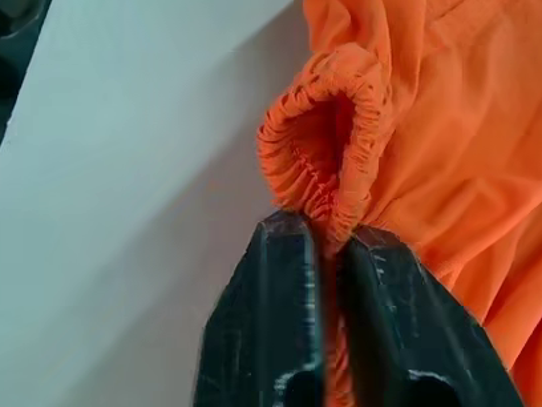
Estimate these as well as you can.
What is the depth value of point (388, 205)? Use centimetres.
Around 11.1 cm.
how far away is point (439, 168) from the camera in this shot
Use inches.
4.6 in or so.
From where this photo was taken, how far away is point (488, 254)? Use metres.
About 0.126 m from the camera.
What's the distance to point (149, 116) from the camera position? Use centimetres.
Point (149, 116) sits about 13.8 cm away.
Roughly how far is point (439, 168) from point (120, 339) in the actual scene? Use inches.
approx 3.3 in
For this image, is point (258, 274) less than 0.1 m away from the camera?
yep
